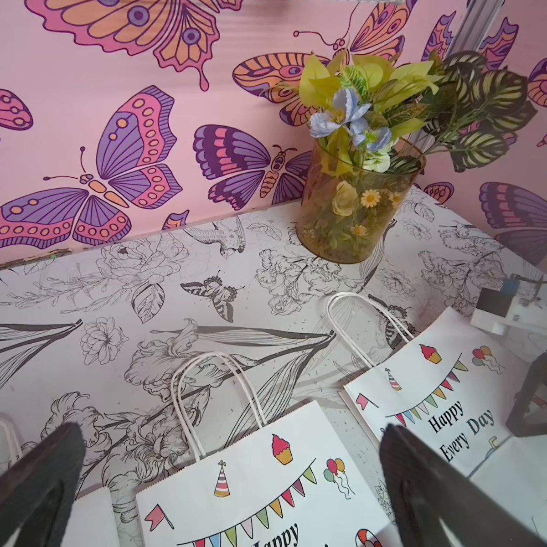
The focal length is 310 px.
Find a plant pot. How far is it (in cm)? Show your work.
Position in the image: (353, 198)
Edge pixels: (342, 263), (365, 169)
Apparent size = sqrt((365 - 342)**2 + (263 - 169)**2) = 97 px
Actual size ~ 15.1 cm
Distance from the camera = focal length * actual size / apparent size = 310 * 15.1 / 97 = 48.3 cm
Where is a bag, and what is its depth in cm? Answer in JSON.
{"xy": [281, 491], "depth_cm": 29.1}
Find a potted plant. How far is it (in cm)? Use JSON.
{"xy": [378, 101], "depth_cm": 37.9}
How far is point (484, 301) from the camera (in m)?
0.365
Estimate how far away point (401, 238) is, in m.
0.591
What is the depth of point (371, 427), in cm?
34.2
